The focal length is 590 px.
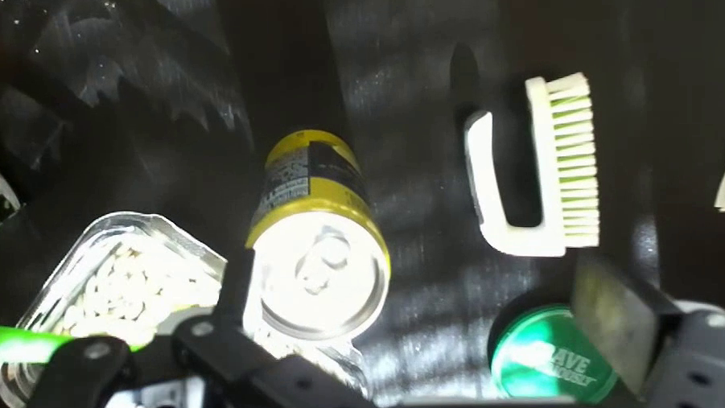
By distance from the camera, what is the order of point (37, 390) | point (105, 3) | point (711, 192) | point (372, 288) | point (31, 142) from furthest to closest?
1. point (711, 192)
2. point (31, 142)
3. point (105, 3)
4. point (372, 288)
5. point (37, 390)

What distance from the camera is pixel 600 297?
152 mm

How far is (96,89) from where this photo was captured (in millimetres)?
328

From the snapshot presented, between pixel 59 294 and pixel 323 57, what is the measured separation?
198 mm

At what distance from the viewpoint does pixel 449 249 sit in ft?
1.243

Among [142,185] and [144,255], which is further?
[142,185]

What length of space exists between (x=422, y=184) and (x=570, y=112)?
9.2cm

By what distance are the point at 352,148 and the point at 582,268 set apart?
0.675ft

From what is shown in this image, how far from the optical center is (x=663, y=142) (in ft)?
1.201

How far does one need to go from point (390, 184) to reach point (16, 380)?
24.4 centimetres

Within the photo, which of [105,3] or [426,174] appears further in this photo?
[426,174]

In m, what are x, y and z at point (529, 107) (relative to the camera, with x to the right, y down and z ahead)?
(0.088, -0.052, 0.325)

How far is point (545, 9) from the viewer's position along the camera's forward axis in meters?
0.335

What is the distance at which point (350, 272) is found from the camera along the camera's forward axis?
0.220 m

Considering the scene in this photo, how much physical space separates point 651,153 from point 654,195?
0.089 ft

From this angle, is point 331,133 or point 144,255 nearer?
point 144,255

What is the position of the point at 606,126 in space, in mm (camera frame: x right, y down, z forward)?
(142, -45, 360)

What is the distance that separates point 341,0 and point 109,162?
6.56 inches

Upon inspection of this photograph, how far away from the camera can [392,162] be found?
35.7 cm

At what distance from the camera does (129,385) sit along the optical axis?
0.335 feet

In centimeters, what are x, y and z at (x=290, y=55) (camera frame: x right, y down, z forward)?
(-4.1, -8.4, 33.1)

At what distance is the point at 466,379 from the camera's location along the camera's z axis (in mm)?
413

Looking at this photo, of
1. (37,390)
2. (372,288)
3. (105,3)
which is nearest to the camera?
(37,390)
